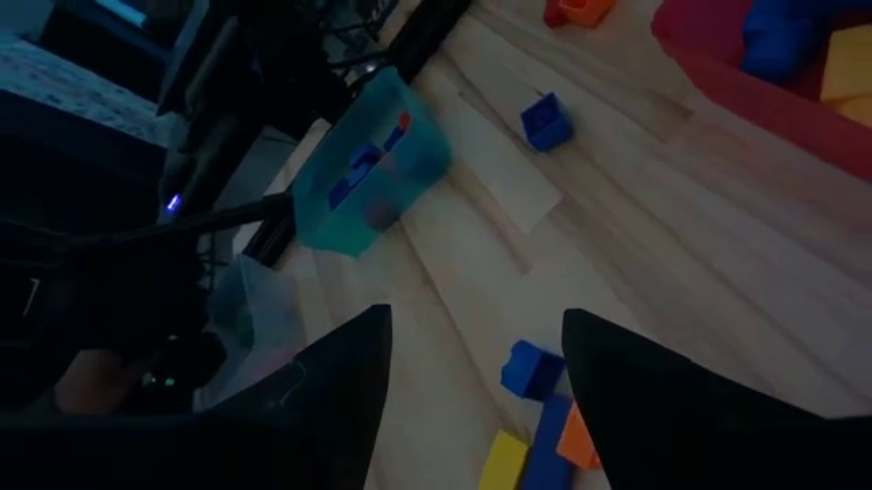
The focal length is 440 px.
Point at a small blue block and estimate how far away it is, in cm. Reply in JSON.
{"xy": [547, 120], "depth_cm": 34.7}
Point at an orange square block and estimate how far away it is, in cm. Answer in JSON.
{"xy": [577, 449], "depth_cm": 23.5}
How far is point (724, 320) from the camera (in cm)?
23.5
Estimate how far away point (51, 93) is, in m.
3.554
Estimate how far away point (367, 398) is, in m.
0.083
